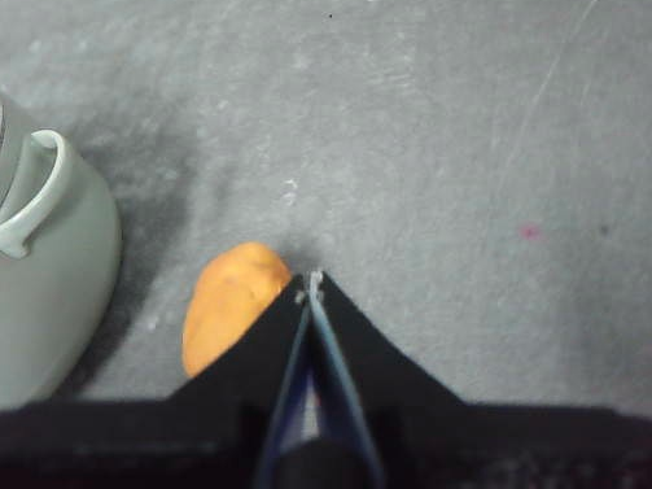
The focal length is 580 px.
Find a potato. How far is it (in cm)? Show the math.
Pixel: (230, 301)
Edges: (181, 350), (270, 248)
Apparent span = √((270 - 181)² + (350 - 248)²) = 135 px
Physical span ≈ 7.0 cm
Depth = focal length · physical span / apparent span = 580 · 7.0 / 135 = 30.1 cm
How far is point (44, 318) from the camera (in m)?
0.330
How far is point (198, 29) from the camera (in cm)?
57.4
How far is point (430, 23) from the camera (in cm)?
45.5
